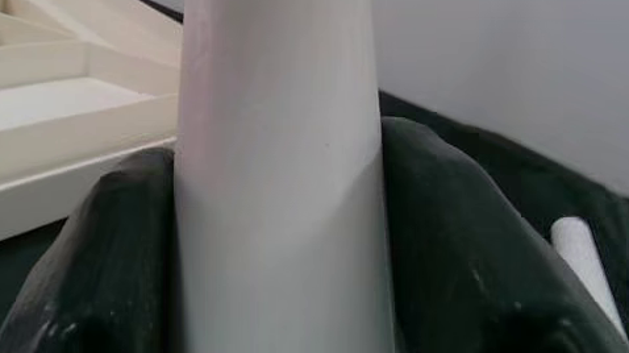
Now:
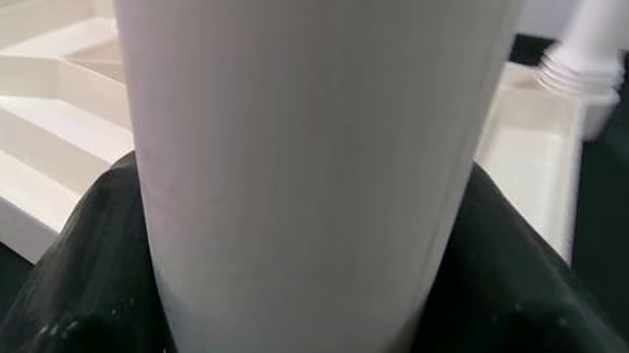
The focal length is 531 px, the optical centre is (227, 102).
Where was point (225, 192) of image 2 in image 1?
out of view
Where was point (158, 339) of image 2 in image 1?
on the gripper
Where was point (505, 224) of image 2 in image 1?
on the gripper
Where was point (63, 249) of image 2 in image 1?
on the gripper
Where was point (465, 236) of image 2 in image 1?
on the gripper
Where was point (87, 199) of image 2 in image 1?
on the gripper
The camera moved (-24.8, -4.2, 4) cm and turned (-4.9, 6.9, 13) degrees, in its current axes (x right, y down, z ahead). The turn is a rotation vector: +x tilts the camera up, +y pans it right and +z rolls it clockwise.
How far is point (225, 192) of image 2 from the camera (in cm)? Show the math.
Same point in image 1: out of view, so can't triangulate
Depth by eye ~ 5.2 cm
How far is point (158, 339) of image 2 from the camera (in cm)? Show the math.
Same point in image 1: it moves with the camera, so can't triangulate
Depth by eye ~ 6.4 cm
